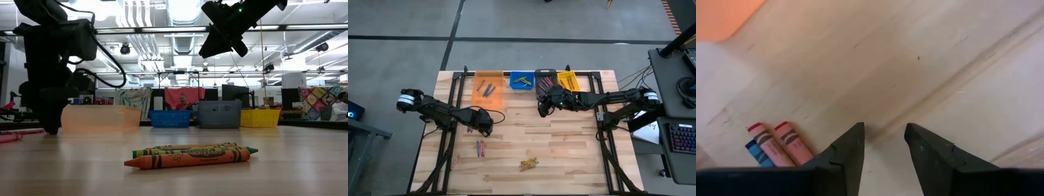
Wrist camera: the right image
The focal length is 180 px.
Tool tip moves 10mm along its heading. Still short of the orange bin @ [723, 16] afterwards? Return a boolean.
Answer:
True
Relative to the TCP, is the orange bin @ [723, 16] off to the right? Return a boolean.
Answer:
False
